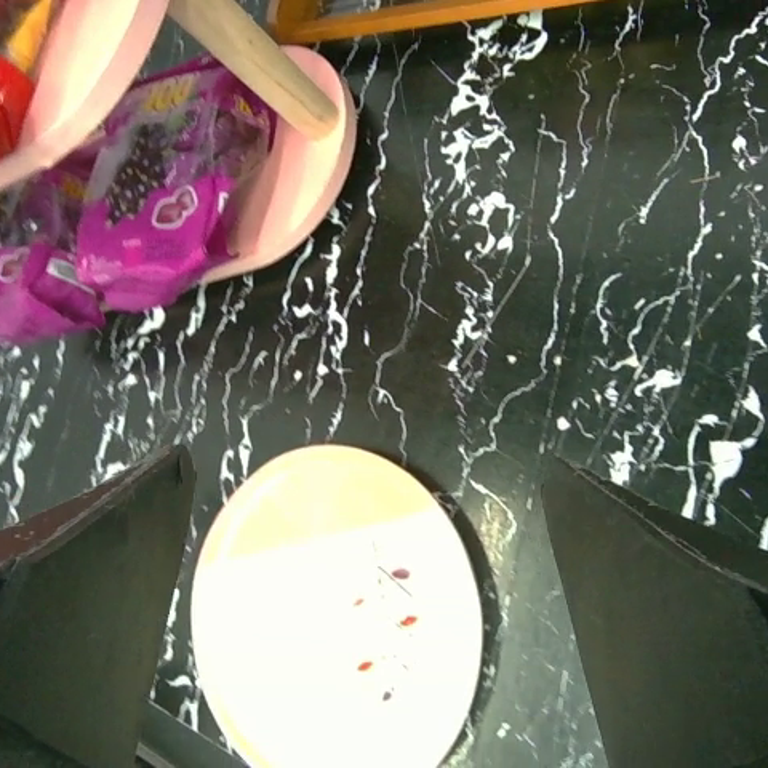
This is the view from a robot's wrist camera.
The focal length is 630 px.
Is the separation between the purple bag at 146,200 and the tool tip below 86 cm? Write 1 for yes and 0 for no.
1
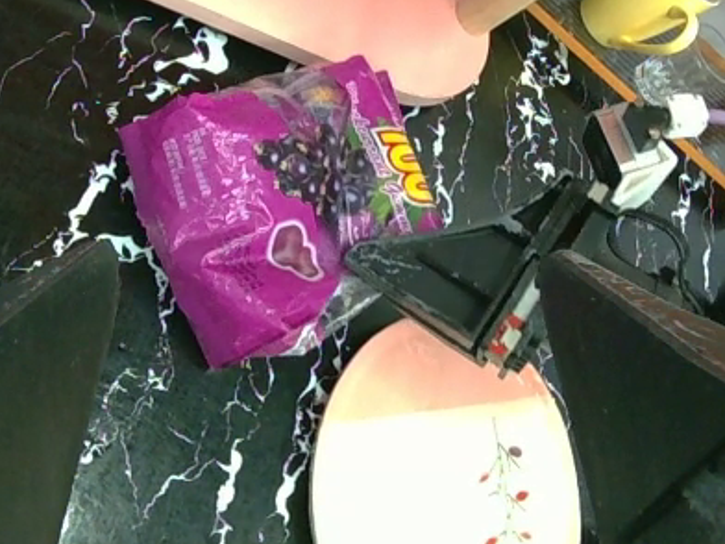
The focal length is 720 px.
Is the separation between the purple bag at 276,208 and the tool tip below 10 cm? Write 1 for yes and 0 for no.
0
